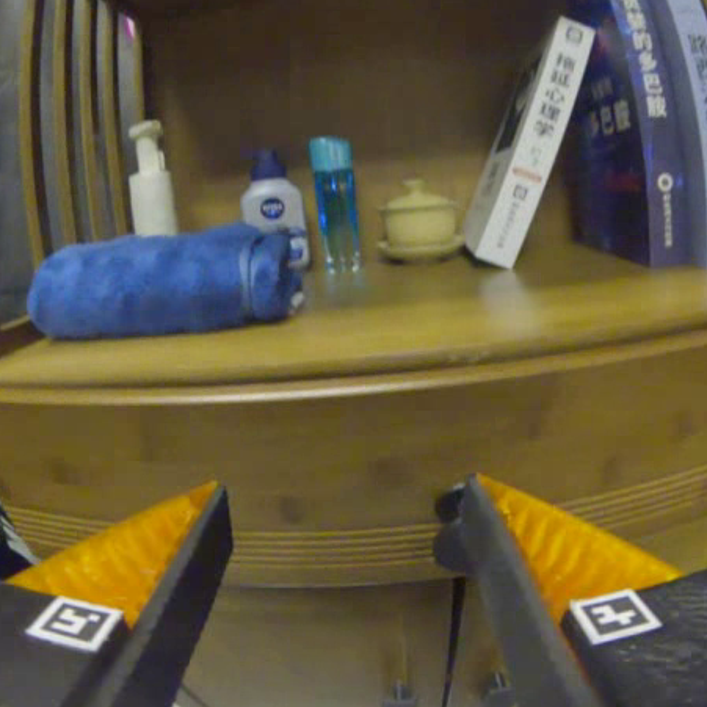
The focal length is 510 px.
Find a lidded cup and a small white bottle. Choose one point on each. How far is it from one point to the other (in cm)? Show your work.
Lidded cup: at (419, 220), depth ≈ 46.0 cm
Small white bottle: at (273, 203), depth ≈ 48.9 cm
Gap across the image ≈ 14.0 cm
Depth gap = 48.9 − 46.0 = 2.9 cm
Distance = √(gap across the image² + depth gap²) = √(14.0² + 2.9²) = 14.3 cm
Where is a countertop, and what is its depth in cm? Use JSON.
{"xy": [529, 312], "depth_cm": 26.5}
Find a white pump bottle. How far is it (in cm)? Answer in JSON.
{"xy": [149, 184], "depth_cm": 45.8}
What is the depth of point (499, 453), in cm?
22.2
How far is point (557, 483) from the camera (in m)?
0.23
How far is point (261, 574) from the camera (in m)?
0.23
